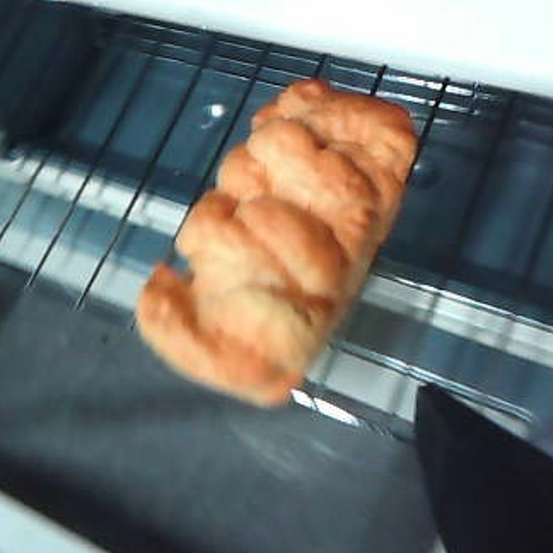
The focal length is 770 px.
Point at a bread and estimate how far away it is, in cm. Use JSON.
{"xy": [279, 246], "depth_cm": 21.2}
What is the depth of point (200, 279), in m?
0.222
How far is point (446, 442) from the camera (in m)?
0.107
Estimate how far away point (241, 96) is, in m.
0.372
